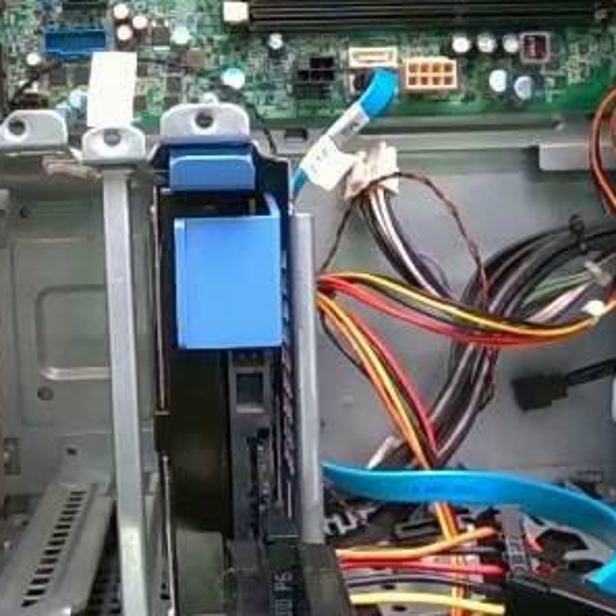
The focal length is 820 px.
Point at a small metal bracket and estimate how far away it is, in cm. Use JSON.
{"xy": [198, 121], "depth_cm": 16.1}
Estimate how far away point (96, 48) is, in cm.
29.2
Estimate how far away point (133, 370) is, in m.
0.166
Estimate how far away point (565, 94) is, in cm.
30.6
